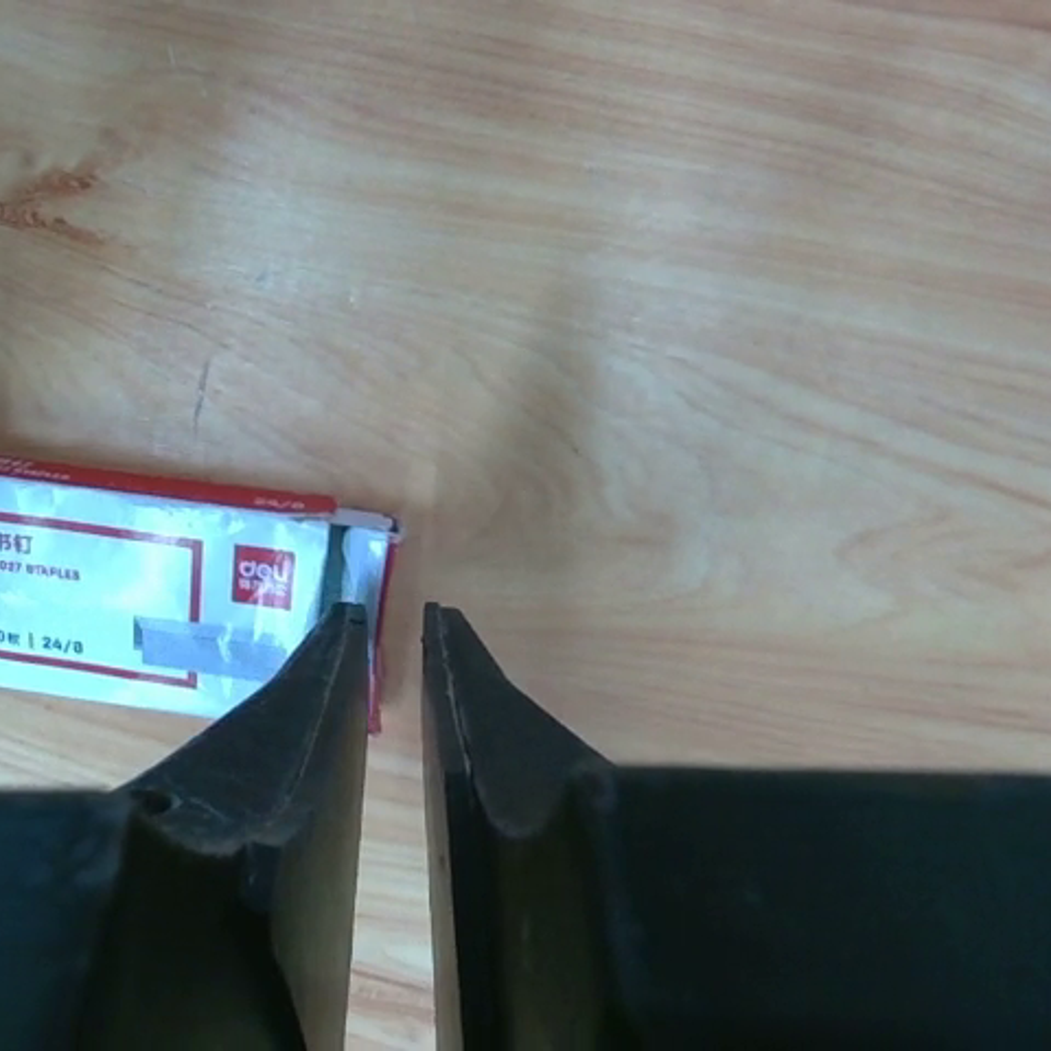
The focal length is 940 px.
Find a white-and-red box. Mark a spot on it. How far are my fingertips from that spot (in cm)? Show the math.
Where the fingertips would meet: pixel (356, 634), depth ~ 14.9 cm
White-and-red box: pixel (141, 590), depth ~ 15.5 cm
Forward = object depth - fingertip depth = 15.5 - 14.9 = 0.6 cm
Right of the fingertips ~ -3.6 cm
Down from the fingertips ~ -0.6 cm
Total distance = sqrt(forward**2 + right**2 + down**2) = sqrt(0.6**2 + (-3.6)**2 + (-0.6)**2) = 3.7 cm
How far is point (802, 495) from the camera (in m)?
0.148
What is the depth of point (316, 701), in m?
0.101
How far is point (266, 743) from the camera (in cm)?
8.8
